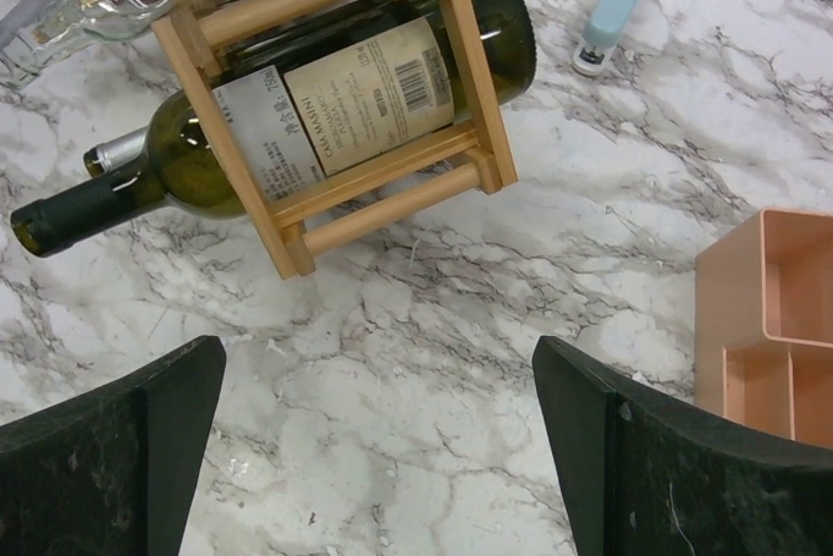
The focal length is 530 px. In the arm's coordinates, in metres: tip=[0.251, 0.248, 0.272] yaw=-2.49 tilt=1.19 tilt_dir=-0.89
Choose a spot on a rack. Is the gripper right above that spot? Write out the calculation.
Rack: pixel (473, 143)
Spot straight below the gripper: (416, 415)
Error right in the image ≈ 0.038 m
Error up in the image ≈ 0.126 m
Image right, in the arm's axes = (cos(yaw), sin(yaw)) = (cos(-2.49), sin(-2.49)) = (-0.795, -0.606)
Image up, in the arm's axes = (-sin(yaw), cos(yaw)) = (0.606, -0.795)
Move = error right · image right + error up · image up = 0.038 · (-0.795, -0.606) + 0.126 · (0.606, -0.795) = (0.046, -0.123) m
Target = tip + move = (0.251, 0.248) + (0.046, -0.123) = (0.297, 0.125) m
Distance to move = √(0.046² + (-0.123)²) = 0.131 m
Lined up (within 0.02 m)? 0.131 ≥ 0.02, so no
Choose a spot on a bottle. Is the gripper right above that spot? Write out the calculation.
Bottle: pixel (336, 91)
Spot straight below the gripper: (416, 415)
Error right in the image ≈ -0.029 m
Error up in the image ≈ 0.143 m
Image right, in the arm's axes = (cos(yaw), sin(yaw)) = (cos(-2.49), sin(-2.49)) = (-0.795, -0.606)
Image up, in the arm's axes = (-sin(yaw), cos(yaw)) = (0.606, -0.795)
Move = error right · image right + error up · image up = -0.029 · (-0.795, -0.606) + 0.143 · (0.606, -0.795) = (0.110, -0.096) m
Target = tip + move = (0.251, 0.248) + (0.110, -0.096) = (0.361, 0.152) m
Distance to move = √(0.110² + (-0.096)²) = 0.146 m
Lined up (within 0.02 m)? 0.146 ≥ 0.02, so no
